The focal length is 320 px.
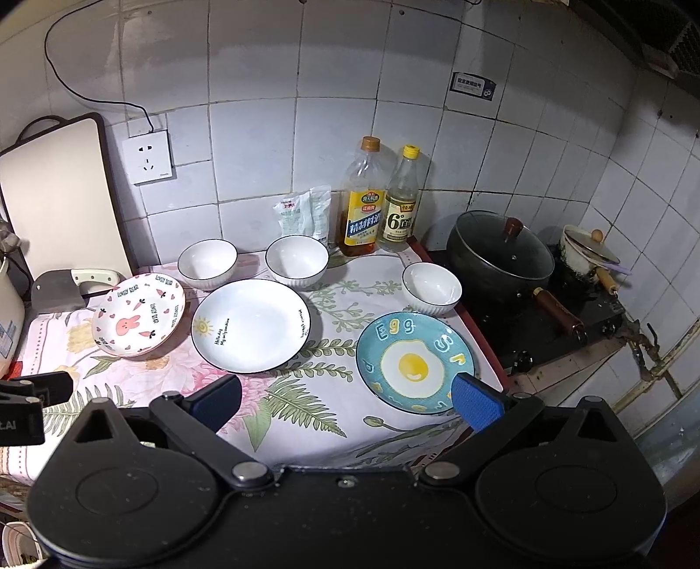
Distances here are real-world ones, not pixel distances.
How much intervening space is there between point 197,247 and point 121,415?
0.61 metres

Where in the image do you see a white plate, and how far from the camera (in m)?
(250, 325), 0.554 m

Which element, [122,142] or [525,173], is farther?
[525,173]

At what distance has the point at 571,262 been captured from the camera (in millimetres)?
801

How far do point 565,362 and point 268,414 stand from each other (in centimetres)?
80.0

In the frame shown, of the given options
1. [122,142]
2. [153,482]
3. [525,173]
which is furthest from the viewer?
[525,173]

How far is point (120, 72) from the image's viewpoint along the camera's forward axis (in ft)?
1.08

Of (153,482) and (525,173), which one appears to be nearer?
(153,482)

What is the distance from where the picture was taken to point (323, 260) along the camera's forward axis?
61.9cm

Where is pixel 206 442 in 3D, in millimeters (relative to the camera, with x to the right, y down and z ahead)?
(-32, 32, 65)

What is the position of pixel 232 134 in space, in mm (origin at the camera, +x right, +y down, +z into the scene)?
(-201, -299, 498)

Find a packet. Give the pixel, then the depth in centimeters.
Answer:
(302, 215), 63.7 centimeters

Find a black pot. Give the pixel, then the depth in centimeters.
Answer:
(503, 258), 60.7 centimeters

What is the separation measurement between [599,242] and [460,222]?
52.1cm

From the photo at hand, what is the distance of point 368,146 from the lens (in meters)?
0.56

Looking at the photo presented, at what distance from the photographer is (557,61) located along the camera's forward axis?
499 mm

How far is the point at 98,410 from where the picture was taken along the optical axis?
0.224ft

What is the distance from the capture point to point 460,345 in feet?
1.80

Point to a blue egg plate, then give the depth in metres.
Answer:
(414,361), 0.540 metres

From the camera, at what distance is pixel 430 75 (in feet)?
1.66

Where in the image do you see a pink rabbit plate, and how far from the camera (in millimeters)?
[139, 318], 528 millimeters

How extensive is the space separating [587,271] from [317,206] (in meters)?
0.79
